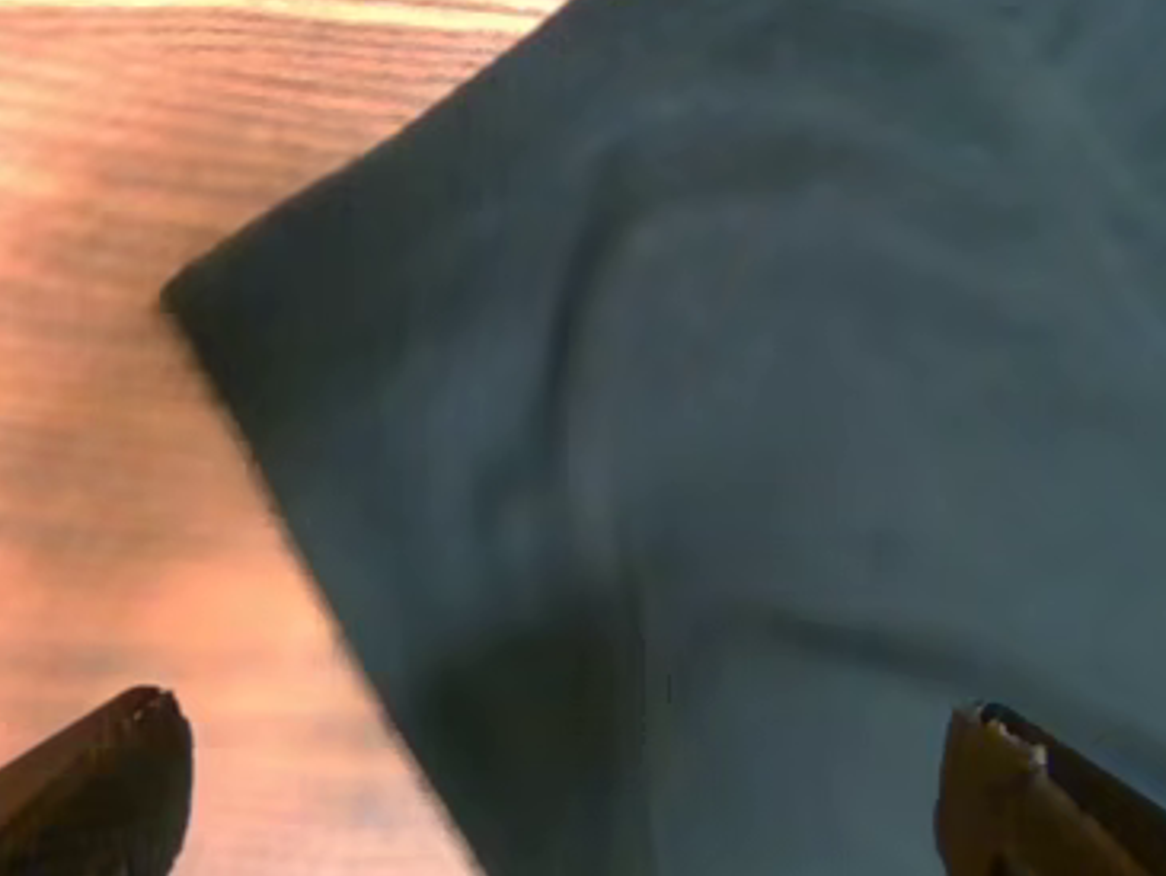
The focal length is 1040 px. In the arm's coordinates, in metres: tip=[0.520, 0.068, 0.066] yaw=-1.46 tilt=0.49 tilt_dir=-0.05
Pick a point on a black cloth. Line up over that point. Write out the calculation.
Black cloth: at (934, 334)
Where the gripper would land: (524, 603)
Gap right in the image ≈ 0.067 m
Gap up in the image ≈ 0.045 m
Image right, in the arm's axes = (cos(yaw), sin(yaw)) = (cos(-1.46), sin(-1.46)) = (0.111, -0.994)
Image up, in the arm's axes = (-sin(yaw), cos(yaw)) = (0.994, 0.111)
Move = gap right × image right + gap up × image up = 0.067 × (0.111, -0.994) + 0.045 × (0.994, 0.111) = (0.052, -0.062) m
New position = tip + move = (0.520, 0.068) + (0.052, -0.062) = (0.572, 0.006) m
Length of the move = √(0.052² + (-0.062)²) = 0.081 m
Lined up before the move (within 0.02 m)? 0.081 ≥ 0.02, so no
